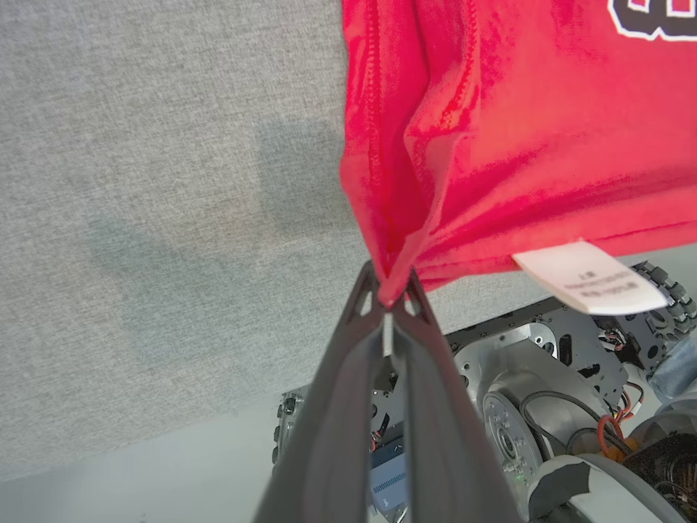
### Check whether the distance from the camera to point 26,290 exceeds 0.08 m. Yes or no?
yes

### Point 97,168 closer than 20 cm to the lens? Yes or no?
yes

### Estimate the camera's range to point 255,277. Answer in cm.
18

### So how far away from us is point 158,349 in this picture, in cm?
18

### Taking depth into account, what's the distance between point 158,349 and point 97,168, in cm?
9

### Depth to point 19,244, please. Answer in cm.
15

